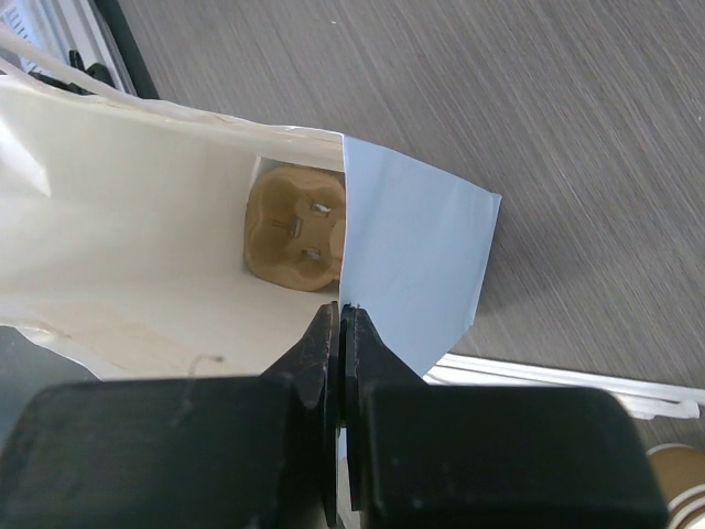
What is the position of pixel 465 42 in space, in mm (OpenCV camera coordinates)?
(102, -202, 391)

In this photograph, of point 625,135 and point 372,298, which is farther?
point 625,135

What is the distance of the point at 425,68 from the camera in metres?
0.40

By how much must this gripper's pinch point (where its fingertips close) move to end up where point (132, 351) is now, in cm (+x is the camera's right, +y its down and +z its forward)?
(-11.0, 2.6, 6.9)

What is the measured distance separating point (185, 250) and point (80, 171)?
10.1 cm

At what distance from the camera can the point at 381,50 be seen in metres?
0.41

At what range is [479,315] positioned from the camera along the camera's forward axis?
391 millimetres

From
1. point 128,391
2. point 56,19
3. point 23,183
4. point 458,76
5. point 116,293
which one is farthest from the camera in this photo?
point 56,19

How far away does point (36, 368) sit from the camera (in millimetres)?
541

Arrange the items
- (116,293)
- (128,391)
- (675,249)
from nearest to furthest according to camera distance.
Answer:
1. (128,391)
2. (116,293)
3. (675,249)

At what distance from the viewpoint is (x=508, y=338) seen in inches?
15.11

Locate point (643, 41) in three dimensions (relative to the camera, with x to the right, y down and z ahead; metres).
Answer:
(0.236, -0.181, 0.347)

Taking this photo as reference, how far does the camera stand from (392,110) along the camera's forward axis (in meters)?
0.41

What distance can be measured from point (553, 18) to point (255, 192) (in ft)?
0.98

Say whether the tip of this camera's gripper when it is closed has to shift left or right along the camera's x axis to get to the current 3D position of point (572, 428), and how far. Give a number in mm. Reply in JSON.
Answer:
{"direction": "right", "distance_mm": 19}

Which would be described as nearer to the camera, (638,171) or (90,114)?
(90,114)

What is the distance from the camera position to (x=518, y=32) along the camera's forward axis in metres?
0.38

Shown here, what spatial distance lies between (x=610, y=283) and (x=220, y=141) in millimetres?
338

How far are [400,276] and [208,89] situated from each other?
39.7 centimetres

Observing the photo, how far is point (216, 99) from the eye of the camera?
47.4 centimetres

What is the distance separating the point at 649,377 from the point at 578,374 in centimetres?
5.3

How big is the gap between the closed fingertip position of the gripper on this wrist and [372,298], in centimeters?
1.5

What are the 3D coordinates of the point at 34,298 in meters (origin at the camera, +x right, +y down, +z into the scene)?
(-0.179, 0.019, 0.239)

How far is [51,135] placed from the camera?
0.23m

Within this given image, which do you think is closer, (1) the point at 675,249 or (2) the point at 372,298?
(2) the point at 372,298

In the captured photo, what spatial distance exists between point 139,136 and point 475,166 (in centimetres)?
27.3

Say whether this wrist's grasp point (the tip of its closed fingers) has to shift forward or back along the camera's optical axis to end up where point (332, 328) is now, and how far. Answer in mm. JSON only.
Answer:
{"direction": "back", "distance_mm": 33}
